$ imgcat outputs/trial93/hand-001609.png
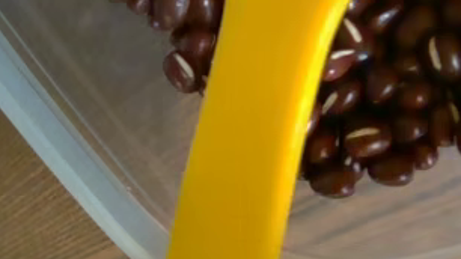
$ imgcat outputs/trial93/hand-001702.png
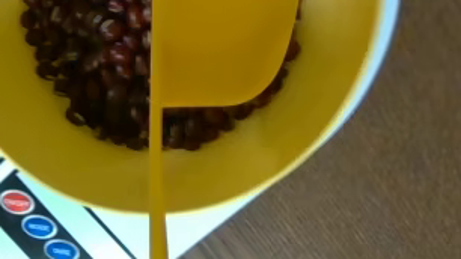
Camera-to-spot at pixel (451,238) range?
The spot at pixel (451,238) appears at a camera distance of 9.2in.

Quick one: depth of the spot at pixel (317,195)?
The spot at pixel (317,195) has a depth from the camera of 8.9in.

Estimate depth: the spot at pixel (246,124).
From where the picture was taken, the spot at pixel (246,124) is about 6.7in away.

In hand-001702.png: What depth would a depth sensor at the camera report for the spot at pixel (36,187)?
The image puts the spot at pixel (36,187) at a depth of 7.7in.

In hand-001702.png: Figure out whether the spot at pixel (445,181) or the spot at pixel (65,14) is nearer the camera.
Of the spot at pixel (65,14) and the spot at pixel (445,181), the lower depth value goes to the spot at pixel (65,14).

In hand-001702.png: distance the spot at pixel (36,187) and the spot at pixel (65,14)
The direct distance between the spot at pixel (36,187) and the spot at pixel (65,14) works out to 2.9in.

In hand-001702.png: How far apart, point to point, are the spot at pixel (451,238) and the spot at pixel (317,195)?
The real-world distance between the spot at pixel (451,238) and the spot at pixel (317,195) is approximately 2.6in.

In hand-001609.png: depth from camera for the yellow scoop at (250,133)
The yellow scoop at (250,133) appears at a camera distance of 2.7in.

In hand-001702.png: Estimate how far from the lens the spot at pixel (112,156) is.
Looking through the camera, the spot at pixel (112,156) is about 6.5in away.

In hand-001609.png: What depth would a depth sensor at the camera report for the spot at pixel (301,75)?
The image puts the spot at pixel (301,75) at a depth of 2.7in.

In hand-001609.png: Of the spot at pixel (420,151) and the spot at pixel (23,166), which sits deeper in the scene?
Of the spot at pixel (420,151) and the spot at pixel (23,166), the more distant from the viewpoint is the spot at pixel (23,166).

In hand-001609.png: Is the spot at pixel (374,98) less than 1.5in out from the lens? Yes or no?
No.

